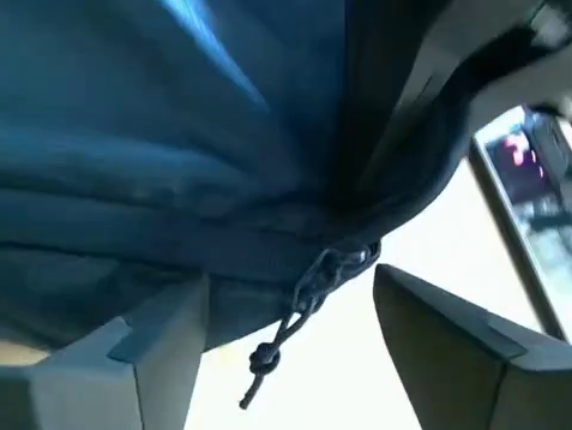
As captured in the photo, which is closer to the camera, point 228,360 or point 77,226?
point 77,226

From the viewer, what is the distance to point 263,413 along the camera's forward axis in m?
0.189

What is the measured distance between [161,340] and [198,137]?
6.9 cm

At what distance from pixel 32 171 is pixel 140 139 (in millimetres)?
31

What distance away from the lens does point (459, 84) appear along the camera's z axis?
11.8 centimetres

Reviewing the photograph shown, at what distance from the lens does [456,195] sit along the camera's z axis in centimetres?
49.3

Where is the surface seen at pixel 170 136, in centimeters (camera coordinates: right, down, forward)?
(-3.5, -2.4, 11.5)

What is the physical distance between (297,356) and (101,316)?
0.429ft

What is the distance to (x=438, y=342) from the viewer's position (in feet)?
0.254

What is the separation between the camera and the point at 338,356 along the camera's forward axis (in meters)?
0.242

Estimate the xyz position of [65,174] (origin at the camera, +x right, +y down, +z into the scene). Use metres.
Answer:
(-0.062, -0.011, 0.105)

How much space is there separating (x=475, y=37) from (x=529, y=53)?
0.078 feet

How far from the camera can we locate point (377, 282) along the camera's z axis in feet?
0.353

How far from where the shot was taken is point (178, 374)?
0.250 feet

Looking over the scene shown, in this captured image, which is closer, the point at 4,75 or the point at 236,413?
the point at 4,75

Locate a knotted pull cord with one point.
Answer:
[301, 314]

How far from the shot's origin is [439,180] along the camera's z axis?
0.370 ft

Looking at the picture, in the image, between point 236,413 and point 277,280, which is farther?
point 236,413
